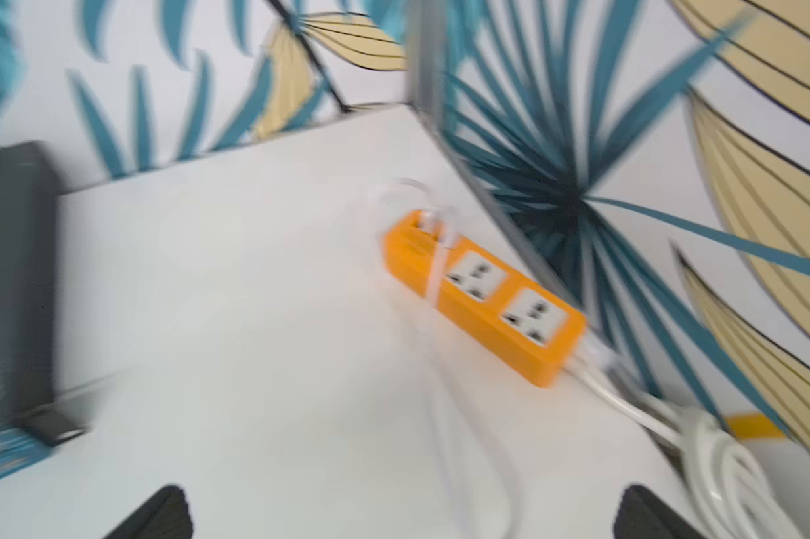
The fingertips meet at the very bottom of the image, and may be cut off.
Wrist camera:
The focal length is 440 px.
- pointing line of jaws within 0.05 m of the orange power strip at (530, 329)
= No
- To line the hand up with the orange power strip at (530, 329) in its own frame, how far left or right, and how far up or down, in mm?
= 85 to the right / 85 down
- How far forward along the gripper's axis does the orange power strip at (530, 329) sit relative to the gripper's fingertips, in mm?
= 183
